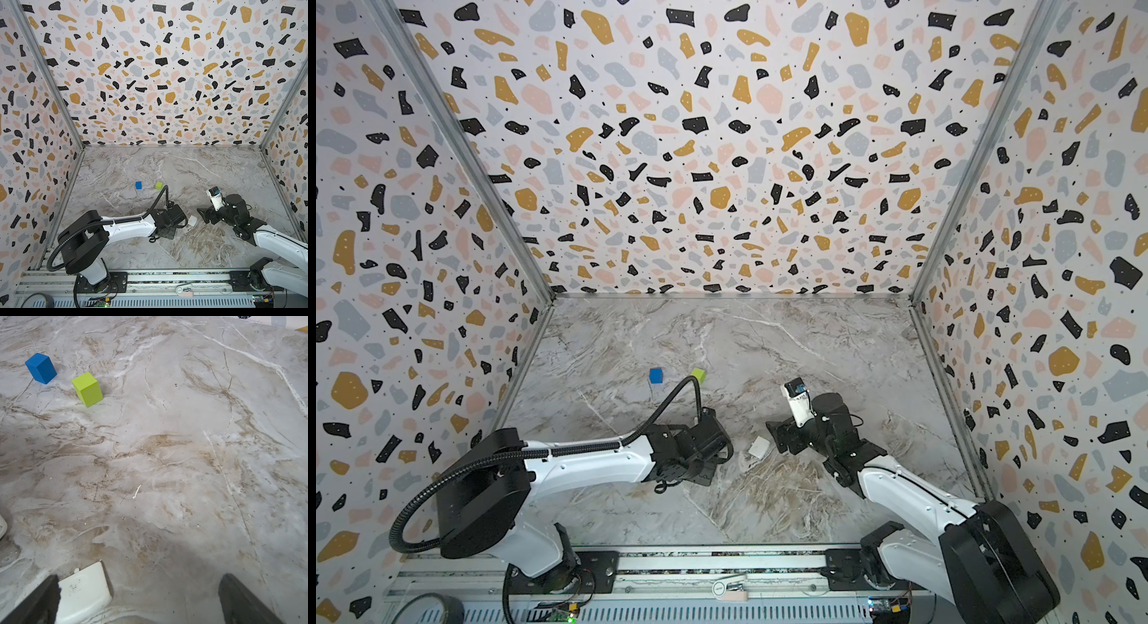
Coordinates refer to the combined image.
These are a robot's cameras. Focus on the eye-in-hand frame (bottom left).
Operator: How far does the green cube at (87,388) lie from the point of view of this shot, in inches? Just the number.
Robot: 10.6
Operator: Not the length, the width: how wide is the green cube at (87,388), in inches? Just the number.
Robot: 1.3
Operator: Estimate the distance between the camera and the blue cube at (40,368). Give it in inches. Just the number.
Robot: 12.2
